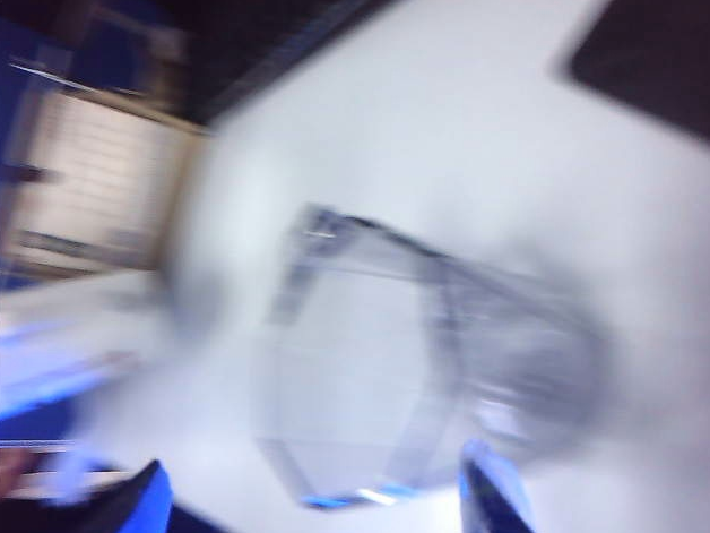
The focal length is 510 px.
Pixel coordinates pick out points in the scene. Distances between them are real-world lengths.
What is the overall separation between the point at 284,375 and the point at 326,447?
65 mm

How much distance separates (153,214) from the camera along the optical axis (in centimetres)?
54.2

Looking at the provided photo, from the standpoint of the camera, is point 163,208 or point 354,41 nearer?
point 354,41

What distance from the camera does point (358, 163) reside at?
327 millimetres

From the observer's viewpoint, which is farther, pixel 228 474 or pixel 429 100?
pixel 228 474

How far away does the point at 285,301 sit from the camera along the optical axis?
1.191 feet

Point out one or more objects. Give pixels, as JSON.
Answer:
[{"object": "clear cup", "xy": [412, 368]}]

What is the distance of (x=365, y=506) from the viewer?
26.4 centimetres

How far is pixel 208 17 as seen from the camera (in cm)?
49.4

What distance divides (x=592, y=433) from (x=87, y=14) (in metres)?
0.514

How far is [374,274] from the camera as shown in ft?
0.964

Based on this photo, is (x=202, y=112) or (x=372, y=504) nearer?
(x=372, y=504)

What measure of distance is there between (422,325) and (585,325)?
0.084 metres

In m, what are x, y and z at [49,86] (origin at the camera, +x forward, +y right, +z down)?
(0.497, -0.293, -0.172)

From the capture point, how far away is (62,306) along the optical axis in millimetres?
349

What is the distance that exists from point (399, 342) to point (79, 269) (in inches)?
15.82

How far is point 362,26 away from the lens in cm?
35.7

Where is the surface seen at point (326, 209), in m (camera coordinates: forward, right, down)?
(0.346, -0.019, -0.038)
